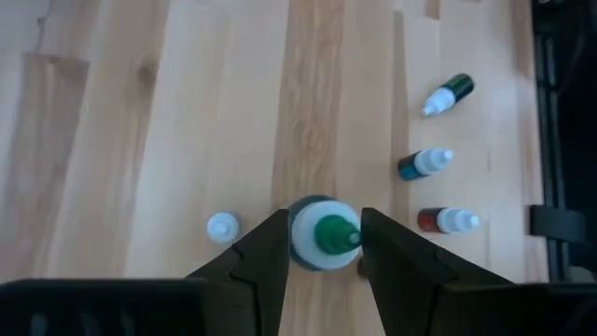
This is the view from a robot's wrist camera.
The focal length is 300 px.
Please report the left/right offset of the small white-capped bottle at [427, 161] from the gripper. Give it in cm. right by 7.4 centimetres
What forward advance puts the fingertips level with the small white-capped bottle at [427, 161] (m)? approx. 0.095 metres
